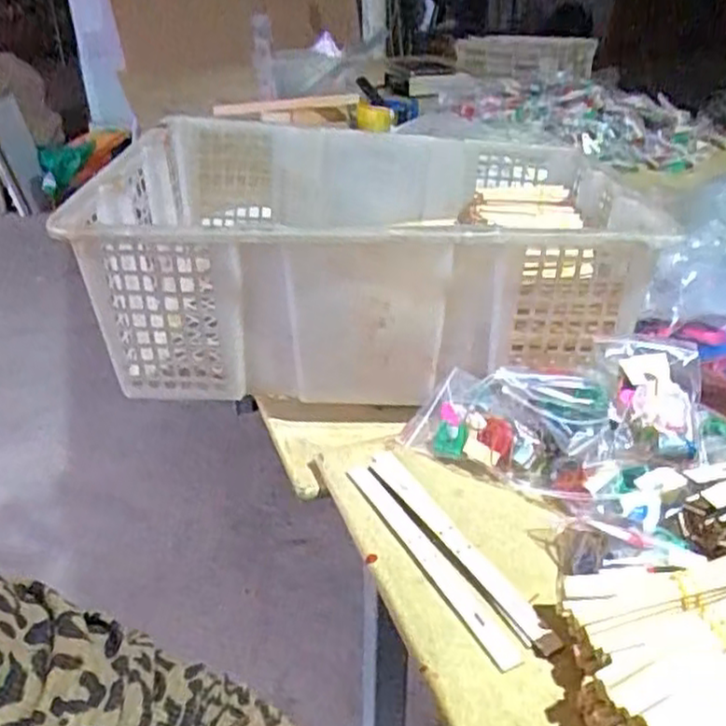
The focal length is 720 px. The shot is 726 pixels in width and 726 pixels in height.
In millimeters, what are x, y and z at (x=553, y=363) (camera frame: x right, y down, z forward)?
(161, 0, 611)

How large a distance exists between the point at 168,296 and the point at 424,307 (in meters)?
0.202

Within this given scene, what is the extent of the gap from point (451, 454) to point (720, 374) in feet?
0.784

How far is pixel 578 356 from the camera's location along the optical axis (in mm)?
602

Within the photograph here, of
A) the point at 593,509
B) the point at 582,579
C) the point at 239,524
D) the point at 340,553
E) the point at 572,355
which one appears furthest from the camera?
the point at 239,524

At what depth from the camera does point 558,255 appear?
0.558 m

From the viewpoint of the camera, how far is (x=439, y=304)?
576 millimetres

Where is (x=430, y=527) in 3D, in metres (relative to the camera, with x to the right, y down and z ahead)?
(0.047, 0.116, 0.508)

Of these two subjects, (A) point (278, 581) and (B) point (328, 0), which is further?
(B) point (328, 0)

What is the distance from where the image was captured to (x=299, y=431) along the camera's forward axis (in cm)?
64.7

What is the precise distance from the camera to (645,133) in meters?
1.410

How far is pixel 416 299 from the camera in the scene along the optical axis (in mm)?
568

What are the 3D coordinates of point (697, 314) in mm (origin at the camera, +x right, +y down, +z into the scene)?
(301, -43, 652)

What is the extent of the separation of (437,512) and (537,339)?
6.88 inches

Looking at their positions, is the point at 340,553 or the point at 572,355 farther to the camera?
the point at 340,553

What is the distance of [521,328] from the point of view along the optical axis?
0.589 meters

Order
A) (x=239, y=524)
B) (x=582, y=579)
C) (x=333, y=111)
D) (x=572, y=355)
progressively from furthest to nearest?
(x=333, y=111), (x=239, y=524), (x=572, y=355), (x=582, y=579)

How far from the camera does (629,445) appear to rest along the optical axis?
1.728ft

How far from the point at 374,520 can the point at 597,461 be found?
0.167 meters

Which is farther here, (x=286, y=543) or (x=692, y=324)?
(x=286, y=543)

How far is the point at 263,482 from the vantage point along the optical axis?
168.2cm

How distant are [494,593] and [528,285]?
236 mm

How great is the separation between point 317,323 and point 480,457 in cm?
16.7
